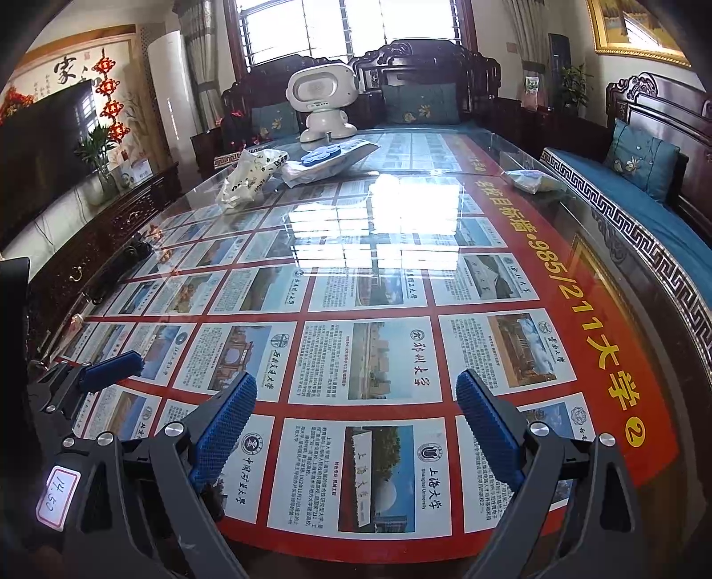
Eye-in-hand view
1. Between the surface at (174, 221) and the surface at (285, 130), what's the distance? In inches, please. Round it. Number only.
65
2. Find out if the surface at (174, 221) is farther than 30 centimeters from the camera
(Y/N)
Y
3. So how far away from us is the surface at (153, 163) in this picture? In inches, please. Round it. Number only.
68
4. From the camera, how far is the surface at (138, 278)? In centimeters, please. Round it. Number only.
32
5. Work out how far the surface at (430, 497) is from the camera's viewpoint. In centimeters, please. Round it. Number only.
11
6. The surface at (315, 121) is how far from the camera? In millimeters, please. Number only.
832
